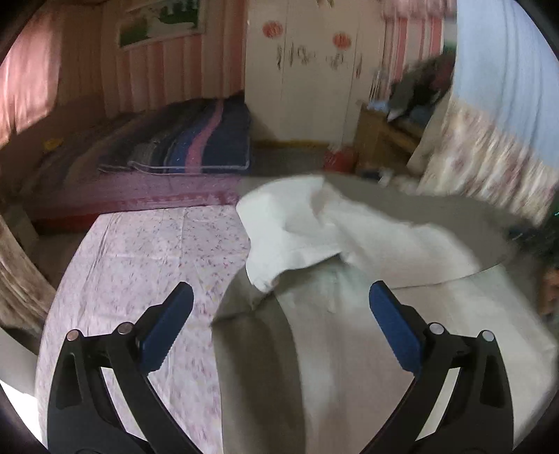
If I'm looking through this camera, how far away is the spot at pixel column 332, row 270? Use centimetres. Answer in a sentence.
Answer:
It's roughly 22.7 centimeters from the lens.
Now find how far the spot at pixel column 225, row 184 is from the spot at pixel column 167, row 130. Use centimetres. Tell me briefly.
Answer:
Estimated: 70.4 centimeters.
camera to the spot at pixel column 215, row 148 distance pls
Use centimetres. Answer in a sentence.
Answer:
I'd say 103.6 centimeters.
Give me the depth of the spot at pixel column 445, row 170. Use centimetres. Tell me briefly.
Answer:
Maybe 42.5 centimeters.
